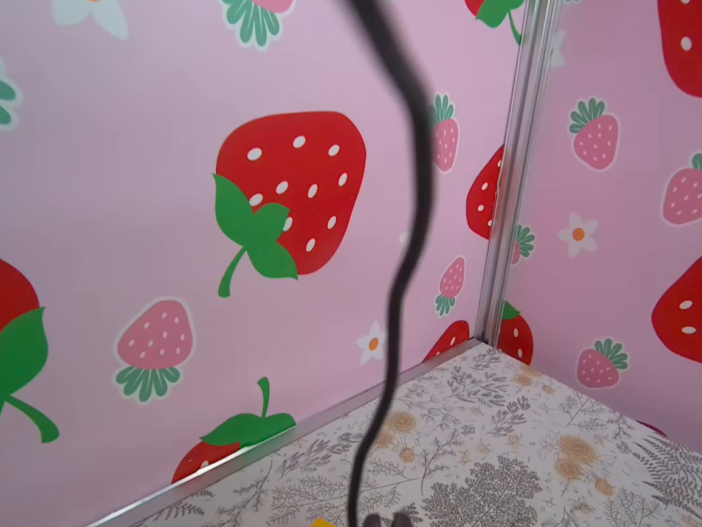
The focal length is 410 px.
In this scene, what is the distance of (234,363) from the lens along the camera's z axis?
1.500 feet

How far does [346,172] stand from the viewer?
0.487 metres

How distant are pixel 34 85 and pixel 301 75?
0.688ft

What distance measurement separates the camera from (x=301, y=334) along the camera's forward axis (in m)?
0.503

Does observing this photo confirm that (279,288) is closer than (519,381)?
Yes

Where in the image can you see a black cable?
[424,173]

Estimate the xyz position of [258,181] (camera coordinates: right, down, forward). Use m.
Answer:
(-0.090, -0.074, 0.425)

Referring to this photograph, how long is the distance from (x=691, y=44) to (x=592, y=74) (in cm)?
11.3

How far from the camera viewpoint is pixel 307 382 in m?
0.528

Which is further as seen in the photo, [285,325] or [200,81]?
[285,325]

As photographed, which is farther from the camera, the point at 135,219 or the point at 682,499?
the point at 682,499

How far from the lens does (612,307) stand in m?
0.577

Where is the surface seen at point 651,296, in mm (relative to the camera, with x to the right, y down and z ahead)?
(424, 43, 532)

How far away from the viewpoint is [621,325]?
0.570 meters

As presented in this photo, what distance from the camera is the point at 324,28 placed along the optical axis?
0.427 m

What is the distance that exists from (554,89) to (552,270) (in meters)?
0.259

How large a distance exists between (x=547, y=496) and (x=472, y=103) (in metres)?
0.482

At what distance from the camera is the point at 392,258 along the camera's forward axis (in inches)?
22.40
